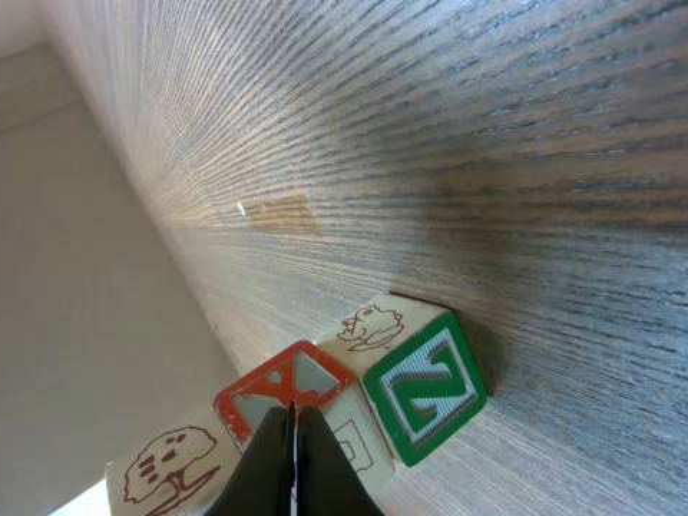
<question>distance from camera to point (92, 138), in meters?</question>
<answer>Approximately 0.759 m.</answer>
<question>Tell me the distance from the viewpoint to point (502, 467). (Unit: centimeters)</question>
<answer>About 14.3 cm.</answer>
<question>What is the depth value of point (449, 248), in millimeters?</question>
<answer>Roughly 106 mm from the viewpoint.</answer>
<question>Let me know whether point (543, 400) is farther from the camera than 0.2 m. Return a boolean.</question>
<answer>False</answer>
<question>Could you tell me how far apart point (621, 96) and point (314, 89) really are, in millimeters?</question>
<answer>About 74 mm, straight-line.</answer>
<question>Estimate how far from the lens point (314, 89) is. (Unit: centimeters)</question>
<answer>It's roughly 11.6 cm from the lens.</answer>
